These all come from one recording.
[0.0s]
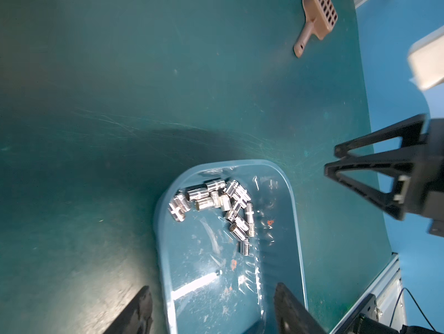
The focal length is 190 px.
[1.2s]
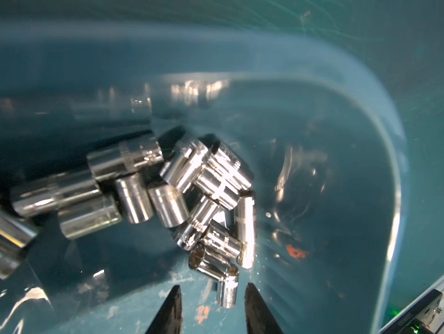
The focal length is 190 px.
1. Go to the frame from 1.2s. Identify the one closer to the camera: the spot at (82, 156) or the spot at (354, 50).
the spot at (82, 156)
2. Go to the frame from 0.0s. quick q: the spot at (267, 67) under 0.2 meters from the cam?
no
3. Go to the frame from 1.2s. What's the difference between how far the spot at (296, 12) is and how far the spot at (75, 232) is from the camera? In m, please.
0.027 meters
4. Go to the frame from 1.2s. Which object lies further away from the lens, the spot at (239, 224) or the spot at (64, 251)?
the spot at (239, 224)
